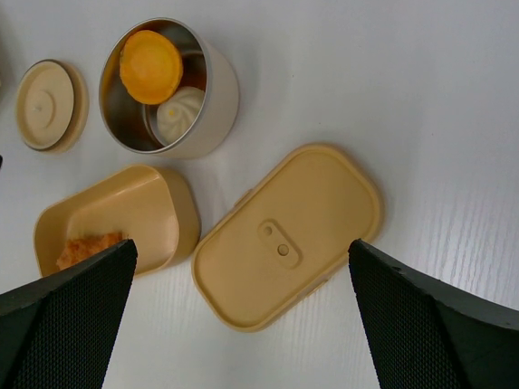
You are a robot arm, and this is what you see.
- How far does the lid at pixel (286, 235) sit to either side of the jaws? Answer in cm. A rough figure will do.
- It's 4 cm right.
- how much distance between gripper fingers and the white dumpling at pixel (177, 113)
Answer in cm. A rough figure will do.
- 20 cm, roughly.
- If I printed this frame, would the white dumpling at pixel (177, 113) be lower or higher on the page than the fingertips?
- In the frame, the white dumpling at pixel (177, 113) appears higher than the fingertips.
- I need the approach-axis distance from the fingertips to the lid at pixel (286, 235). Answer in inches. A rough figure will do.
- Approximately 4 in.
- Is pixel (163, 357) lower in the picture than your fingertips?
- Yes.
